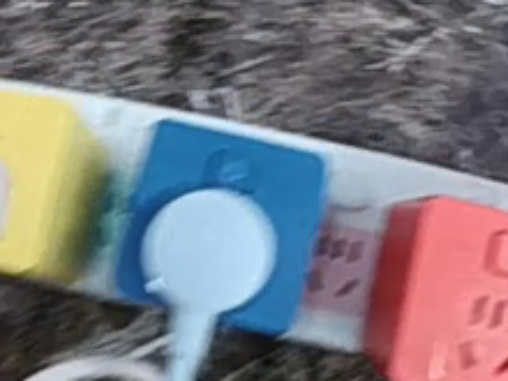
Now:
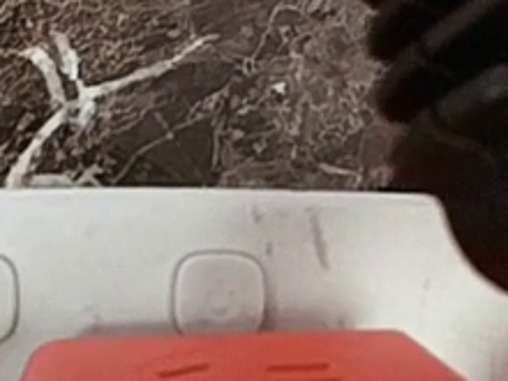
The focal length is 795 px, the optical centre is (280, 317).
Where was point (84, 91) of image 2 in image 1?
hidden
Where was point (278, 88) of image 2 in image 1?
hidden
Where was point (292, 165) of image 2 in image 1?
hidden
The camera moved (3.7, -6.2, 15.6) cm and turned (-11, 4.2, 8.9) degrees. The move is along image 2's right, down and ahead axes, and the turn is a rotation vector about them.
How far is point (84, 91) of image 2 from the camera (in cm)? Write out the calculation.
Same point in image 1: hidden, so can't triangulate
Depth ≈ 21.8 cm
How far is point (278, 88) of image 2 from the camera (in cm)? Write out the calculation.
Same point in image 1: hidden, so can't triangulate
Depth ≈ 23.3 cm
